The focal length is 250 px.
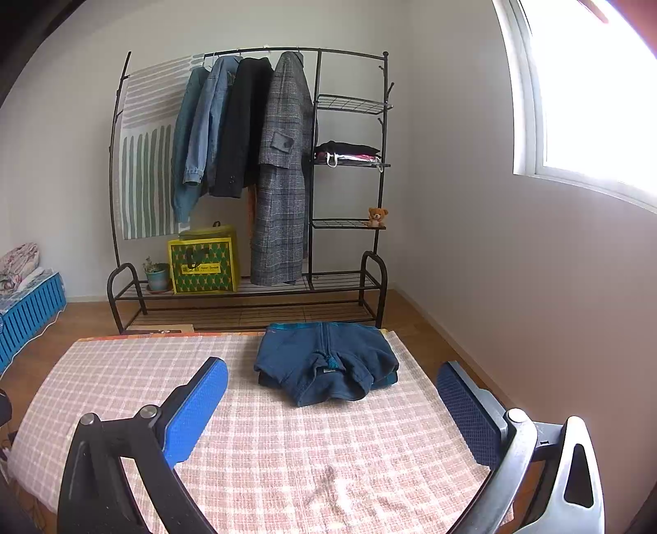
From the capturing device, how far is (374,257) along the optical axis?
1.280 m

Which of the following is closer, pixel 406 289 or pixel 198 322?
pixel 198 322

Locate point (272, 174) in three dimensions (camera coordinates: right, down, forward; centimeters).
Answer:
(-21.9, -40.8, 86.0)

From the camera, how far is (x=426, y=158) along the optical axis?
1320 millimetres

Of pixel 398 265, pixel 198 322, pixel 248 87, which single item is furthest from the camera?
pixel 398 265

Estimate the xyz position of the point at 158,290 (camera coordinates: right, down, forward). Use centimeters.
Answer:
(-89.3, 3.6, 108.3)

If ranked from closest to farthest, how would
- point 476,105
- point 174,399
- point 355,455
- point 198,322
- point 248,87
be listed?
point 174,399, point 355,455, point 248,87, point 476,105, point 198,322

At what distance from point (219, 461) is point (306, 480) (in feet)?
0.515

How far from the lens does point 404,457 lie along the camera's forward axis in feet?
1.204

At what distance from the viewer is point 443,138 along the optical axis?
113.1 centimetres

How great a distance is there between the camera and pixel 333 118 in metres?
1.316

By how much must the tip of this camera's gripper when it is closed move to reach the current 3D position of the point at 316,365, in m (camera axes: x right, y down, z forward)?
(-0.032, 0.134, 0.377)

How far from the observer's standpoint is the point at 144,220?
0.958 m

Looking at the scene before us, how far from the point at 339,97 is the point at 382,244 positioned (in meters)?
1.060

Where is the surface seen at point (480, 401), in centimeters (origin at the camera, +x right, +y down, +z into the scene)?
(5.4, 4.3, 7.2)

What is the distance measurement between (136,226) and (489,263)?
1679 millimetres

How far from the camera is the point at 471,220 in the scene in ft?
3.410

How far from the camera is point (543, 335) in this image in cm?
66.0

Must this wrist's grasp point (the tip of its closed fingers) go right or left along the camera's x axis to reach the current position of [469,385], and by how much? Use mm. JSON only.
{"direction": "right", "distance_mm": 53}

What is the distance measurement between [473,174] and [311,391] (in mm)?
1137

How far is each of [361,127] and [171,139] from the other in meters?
1.112

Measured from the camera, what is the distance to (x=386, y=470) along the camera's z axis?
0.340m

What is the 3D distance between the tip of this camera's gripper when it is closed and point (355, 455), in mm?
369

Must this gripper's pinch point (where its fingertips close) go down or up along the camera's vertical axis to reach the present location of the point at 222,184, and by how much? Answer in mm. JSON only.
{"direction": "up", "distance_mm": 400}

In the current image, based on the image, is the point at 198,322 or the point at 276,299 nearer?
the point at 198,322

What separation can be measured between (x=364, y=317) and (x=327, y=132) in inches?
45.15

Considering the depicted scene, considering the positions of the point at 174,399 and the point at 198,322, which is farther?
the point at 198,322
